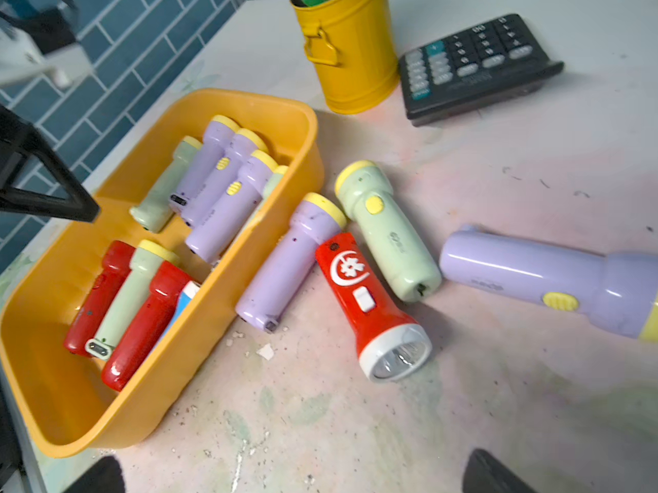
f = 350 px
Check which is nearer my gripper tips — the gripped pale green flashlight at column 363, row 188 or the red flashlight at column 116, row 259. gripped pale green flashlight
